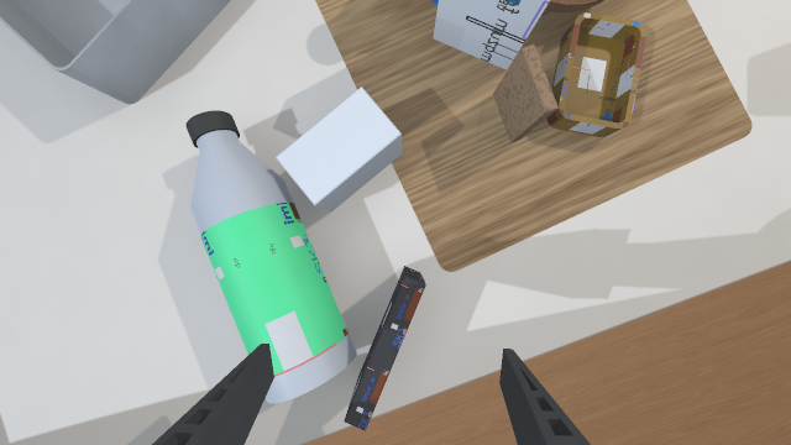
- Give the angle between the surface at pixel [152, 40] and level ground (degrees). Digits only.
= 90
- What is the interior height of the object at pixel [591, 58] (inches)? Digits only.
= 0.6
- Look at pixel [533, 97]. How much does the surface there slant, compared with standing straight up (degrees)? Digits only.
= 1
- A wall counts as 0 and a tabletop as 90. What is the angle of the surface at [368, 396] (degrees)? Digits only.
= 90
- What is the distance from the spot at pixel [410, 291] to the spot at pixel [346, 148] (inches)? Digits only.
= 3.7
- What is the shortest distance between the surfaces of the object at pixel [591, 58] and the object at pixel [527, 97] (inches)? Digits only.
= 1.0
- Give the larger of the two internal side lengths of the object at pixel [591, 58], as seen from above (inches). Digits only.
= 2.8
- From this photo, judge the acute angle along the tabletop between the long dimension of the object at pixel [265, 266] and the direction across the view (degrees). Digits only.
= 67
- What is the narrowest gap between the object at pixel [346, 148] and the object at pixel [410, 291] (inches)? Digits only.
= 2.7
